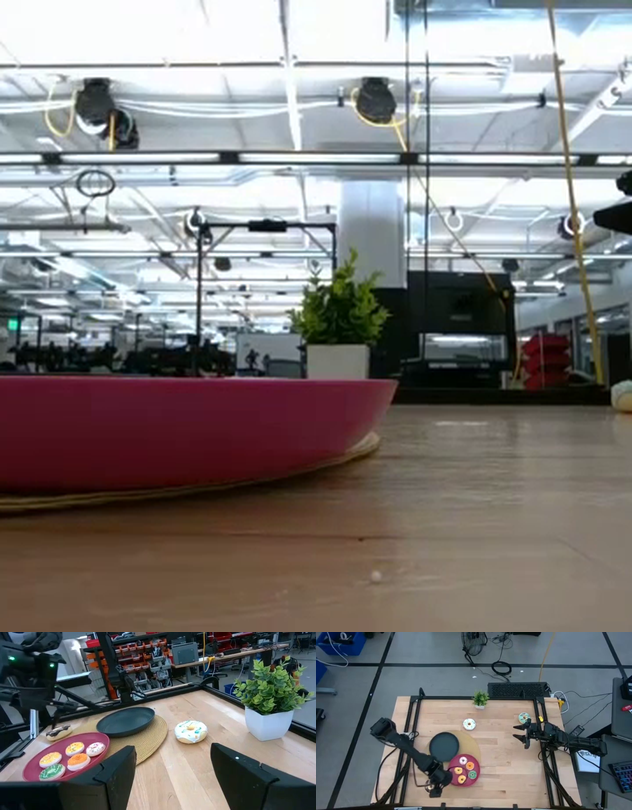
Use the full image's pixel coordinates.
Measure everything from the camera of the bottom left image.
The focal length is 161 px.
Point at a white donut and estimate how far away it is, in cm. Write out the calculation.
Position in the image: (190, 731)
Edge pixels: (174, 732), (207, 732)
Span in the image = 207 − 174 = 33 px
Actual span ≈ 8.0 cm
Depth = focal length × actual span ÷ span in the image = 161 × 8.0 ÷ 33 = 39.0 cm
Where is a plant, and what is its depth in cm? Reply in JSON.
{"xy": [269, 701], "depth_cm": 30.5}
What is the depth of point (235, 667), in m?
4.03
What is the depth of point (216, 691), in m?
0.69
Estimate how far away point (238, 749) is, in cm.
34.0
